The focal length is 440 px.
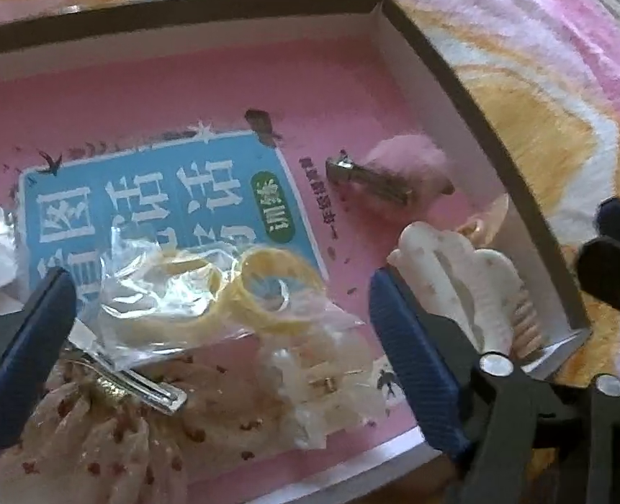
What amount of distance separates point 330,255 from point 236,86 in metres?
0.103

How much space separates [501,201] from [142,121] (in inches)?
7.18

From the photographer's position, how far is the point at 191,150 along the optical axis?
0.193m

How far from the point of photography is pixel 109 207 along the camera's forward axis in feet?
0.562

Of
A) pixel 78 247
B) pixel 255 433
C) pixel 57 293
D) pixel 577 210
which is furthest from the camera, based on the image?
pixel 577 210

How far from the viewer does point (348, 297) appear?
188 millimetres

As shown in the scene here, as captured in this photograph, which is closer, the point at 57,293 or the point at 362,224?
the point at 57,293

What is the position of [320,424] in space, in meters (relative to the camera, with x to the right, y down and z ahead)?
(0.005, 0.058, 0.141)

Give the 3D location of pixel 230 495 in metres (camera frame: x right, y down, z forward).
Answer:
(-0.024, 0.090, 0.143)

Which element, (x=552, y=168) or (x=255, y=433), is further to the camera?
(x=552, y=168)

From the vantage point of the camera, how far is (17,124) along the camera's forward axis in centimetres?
17.4

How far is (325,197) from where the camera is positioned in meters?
0.203

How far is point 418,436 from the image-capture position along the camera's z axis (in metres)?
0.171

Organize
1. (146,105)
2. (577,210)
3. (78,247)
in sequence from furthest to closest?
(577,210) > (146,105) > (78,247)

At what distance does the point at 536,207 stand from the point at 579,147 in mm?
139

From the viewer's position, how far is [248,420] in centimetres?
13.7

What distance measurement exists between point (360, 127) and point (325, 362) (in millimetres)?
133

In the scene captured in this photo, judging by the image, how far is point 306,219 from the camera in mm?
196

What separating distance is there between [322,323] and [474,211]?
0.120m

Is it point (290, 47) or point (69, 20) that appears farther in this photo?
point (290, 47)

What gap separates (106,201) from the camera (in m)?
0.172

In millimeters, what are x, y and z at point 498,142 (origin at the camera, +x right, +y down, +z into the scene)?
(97, -49, 204)

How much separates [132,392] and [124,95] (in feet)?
0.492
